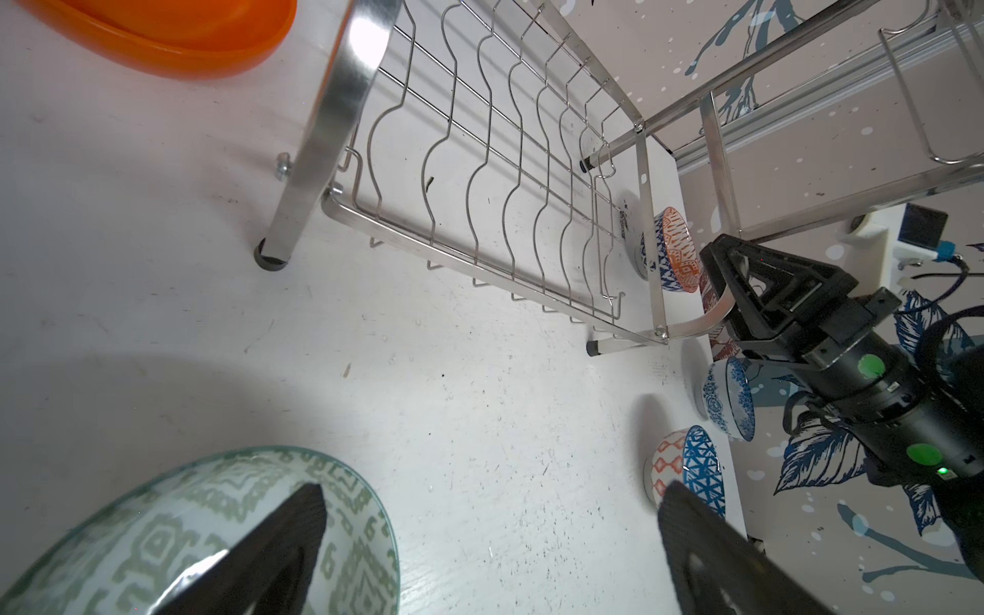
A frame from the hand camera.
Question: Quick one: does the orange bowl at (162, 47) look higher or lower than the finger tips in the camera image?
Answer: higher

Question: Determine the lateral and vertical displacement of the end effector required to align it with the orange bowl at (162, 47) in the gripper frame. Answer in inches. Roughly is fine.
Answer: left 5 inches, then up 4 inches

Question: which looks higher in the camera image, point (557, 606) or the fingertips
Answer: the fingertips

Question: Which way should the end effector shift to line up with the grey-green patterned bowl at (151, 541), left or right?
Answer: left

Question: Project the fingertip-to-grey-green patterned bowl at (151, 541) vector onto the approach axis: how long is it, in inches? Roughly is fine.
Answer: 1 inch

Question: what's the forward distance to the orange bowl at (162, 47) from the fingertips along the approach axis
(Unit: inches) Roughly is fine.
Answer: 4 inches

